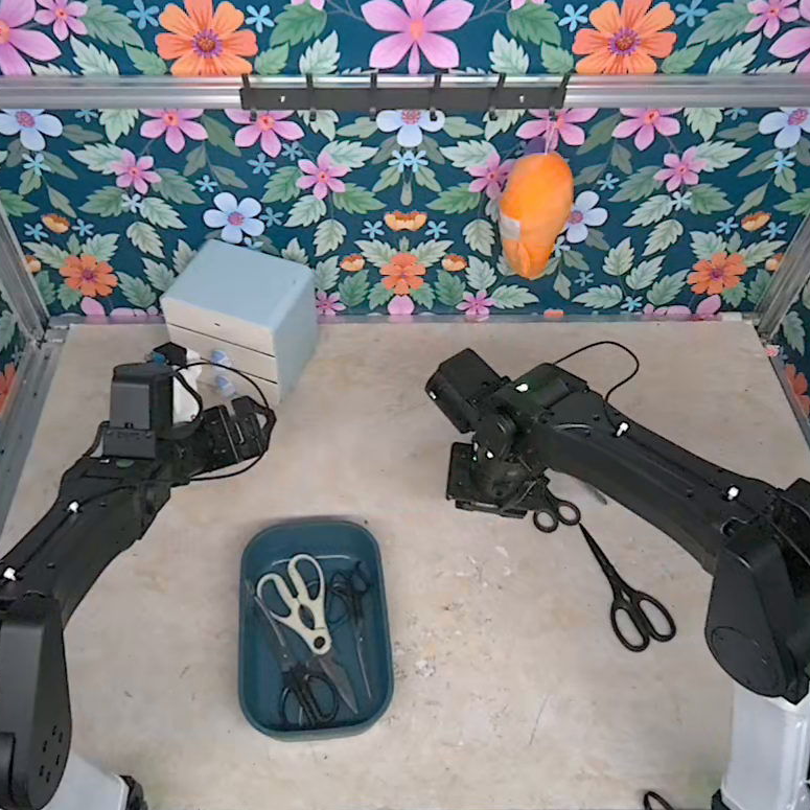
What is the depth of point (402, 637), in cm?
90.7
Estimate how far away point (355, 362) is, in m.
1.162
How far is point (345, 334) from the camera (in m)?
1.216
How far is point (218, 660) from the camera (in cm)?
88.9
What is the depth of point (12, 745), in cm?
45.1
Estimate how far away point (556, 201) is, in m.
0.986
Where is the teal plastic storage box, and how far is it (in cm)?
(261, 545), 91.0 cm
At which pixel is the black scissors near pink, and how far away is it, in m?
(354, 582), 0.934 m
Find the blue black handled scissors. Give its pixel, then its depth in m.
(298, 699), 0.846 m
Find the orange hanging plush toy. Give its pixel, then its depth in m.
(536, 214), 0.988 m
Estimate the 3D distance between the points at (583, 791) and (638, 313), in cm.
75.3
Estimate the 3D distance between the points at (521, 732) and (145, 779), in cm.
40.7
